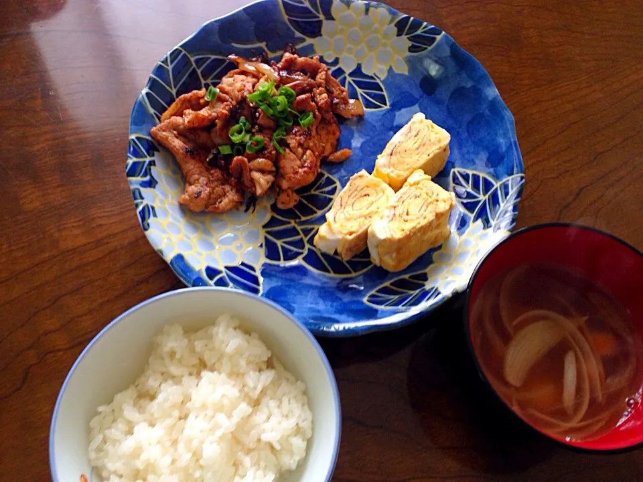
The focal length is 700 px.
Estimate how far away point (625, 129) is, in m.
0.438
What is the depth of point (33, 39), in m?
0.449
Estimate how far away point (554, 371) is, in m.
0.336
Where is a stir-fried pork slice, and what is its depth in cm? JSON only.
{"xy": [197, 172], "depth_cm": 41.1}
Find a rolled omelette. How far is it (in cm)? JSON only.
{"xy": [410, 223], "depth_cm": 38.9}
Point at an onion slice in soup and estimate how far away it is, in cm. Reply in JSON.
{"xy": [530, 349], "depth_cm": 33.8}
